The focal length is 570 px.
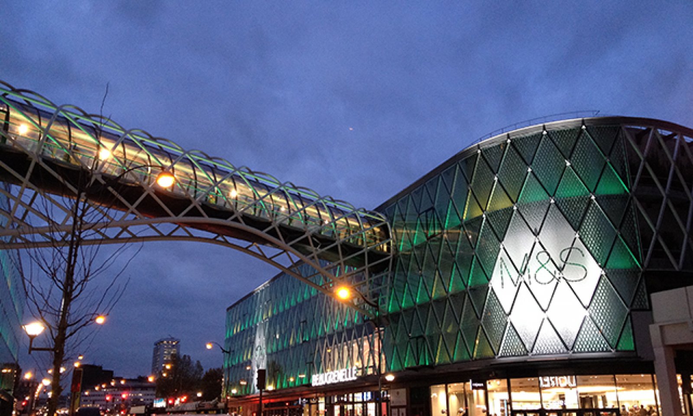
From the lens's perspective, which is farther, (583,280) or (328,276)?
(328,276)

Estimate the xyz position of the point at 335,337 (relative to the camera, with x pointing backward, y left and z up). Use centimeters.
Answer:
(-4866, 98, -1099)

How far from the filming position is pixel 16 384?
2136 inches

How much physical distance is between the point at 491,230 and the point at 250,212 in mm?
16064

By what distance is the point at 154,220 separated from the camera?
31.9 m

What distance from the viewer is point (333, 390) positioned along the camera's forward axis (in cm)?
4831

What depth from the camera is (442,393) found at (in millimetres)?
34094

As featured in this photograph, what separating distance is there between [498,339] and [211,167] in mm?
20490

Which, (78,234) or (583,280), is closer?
(78,234)

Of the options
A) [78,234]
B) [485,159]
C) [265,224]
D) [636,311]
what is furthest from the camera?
[265,224]

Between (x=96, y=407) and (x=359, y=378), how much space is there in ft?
74.5

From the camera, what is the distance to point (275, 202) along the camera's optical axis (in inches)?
1555

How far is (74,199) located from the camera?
1444cm

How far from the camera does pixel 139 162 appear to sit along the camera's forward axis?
33.1 m

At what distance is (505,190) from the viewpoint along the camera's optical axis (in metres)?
31.2

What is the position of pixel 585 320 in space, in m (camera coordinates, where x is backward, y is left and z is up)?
(-27.55, -11.51, -5.43)

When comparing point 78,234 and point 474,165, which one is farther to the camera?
point 474,165

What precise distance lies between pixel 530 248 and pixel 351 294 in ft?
53.7

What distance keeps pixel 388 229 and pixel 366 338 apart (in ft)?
28.1

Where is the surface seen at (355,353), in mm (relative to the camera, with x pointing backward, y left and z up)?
(-44688, -693, -11341)

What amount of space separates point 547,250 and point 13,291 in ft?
156

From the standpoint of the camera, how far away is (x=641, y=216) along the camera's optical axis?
28422mm

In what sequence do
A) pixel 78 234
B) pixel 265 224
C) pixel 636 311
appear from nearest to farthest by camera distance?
1. pixel 78 234
2. pixel 636 311
3. pixel 265 224
